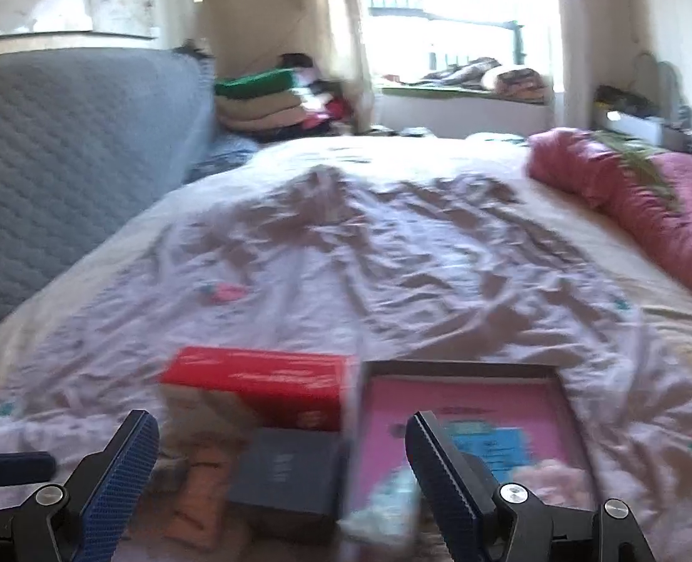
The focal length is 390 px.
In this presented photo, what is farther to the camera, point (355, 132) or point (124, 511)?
point (355, 132)

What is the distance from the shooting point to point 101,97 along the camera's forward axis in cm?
88.0

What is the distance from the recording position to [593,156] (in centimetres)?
90.4

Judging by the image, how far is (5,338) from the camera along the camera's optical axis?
460 millimetres

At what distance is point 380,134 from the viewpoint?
96.18 inches

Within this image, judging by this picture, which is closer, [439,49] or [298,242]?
[298,242]

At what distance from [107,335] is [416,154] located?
4.054 feet

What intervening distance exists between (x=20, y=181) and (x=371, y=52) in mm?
2399

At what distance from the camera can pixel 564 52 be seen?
225.6cm

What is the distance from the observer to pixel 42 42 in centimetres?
77.8

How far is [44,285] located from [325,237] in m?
0.60

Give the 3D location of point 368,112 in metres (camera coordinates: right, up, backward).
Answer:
(0.184, 1.160, -2.504)

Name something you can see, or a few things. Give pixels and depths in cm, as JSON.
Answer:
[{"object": "dark blue box", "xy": [286, 477], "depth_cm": 25.6}]

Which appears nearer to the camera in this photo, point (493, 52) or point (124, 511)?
point (124, 511)

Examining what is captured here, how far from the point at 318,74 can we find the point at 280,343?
244.1 centimetres

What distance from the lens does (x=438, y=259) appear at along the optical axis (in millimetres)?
665

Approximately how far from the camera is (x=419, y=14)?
2.92m

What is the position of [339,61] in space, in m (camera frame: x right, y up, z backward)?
(0.008, 1.542, -2.411)
